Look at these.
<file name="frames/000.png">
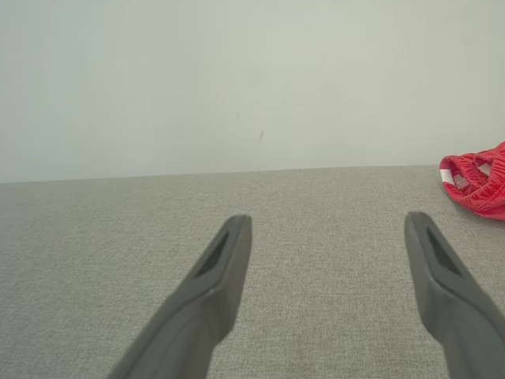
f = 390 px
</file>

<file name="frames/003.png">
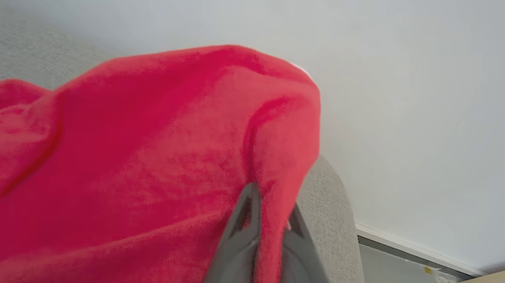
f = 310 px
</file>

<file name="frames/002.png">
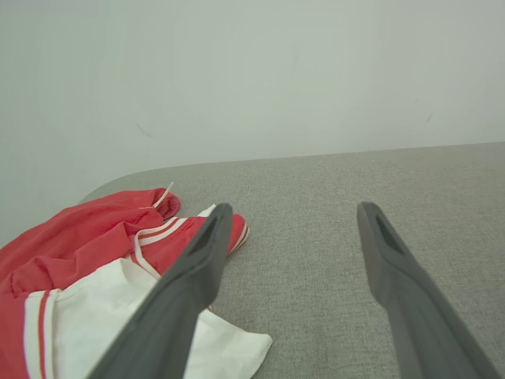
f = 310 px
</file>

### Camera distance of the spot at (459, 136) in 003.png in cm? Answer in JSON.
{"result_cm": 45.7}

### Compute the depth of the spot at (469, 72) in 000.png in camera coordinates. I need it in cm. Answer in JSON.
{"result_cm": 53.9}

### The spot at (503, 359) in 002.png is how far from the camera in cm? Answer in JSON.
{"result_cm": 17.0}

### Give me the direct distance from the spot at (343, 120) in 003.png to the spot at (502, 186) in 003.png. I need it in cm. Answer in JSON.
{"result_cm": 37.3}

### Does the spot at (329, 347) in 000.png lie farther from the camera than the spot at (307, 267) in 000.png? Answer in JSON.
{"result": false}

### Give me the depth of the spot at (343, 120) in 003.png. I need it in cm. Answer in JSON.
{"result_cm": 45.5}

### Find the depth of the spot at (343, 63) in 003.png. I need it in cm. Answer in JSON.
{"result_cm": 39.0}

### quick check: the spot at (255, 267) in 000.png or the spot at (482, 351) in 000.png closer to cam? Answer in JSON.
{"result": "spot at (482, 351) in 000.png"}

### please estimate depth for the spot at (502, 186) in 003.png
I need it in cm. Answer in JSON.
{"result_cm": 53.5}

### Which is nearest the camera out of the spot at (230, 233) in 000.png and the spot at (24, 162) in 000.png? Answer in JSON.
{"result": "spot at (230, 233) in 000.png"}

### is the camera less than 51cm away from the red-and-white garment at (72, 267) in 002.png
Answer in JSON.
{"result": true}

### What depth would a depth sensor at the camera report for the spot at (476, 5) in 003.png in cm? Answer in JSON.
{"result_cm": 32.8}

